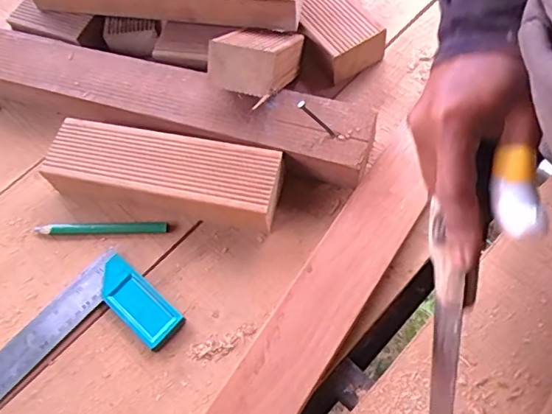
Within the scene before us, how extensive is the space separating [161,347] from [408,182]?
27.5cm

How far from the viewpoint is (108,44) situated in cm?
56.3

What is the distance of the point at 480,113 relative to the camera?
305 millimetres

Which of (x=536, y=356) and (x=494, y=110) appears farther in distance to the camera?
(x=536, y=356)

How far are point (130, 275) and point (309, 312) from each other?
0.559ft

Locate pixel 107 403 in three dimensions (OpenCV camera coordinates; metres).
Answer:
(-0.143, 0.167, 0.439)

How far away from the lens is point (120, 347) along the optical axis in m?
0.46

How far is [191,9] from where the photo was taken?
0.55 meters

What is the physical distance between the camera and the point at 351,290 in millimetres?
453

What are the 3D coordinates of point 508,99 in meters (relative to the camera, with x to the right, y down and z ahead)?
(0.137, -0.064, 0.304)

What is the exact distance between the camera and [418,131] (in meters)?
0.33

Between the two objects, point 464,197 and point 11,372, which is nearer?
point 464,197

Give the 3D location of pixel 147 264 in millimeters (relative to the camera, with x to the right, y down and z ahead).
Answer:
(-123, 56, 497)

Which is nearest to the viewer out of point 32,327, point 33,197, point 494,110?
point 494,110

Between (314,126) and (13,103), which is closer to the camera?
(314,126)

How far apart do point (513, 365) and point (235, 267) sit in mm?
253

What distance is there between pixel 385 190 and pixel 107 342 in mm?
292

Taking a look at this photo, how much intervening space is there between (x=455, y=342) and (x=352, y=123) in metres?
0.25

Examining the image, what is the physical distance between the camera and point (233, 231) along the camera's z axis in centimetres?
50.2

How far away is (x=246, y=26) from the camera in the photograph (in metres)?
0.56

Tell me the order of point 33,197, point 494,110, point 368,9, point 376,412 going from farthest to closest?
point 368,9
point 33,197
point 376,412
point 494,110

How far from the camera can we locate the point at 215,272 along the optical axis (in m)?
0.49

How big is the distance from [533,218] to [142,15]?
0.44 meters
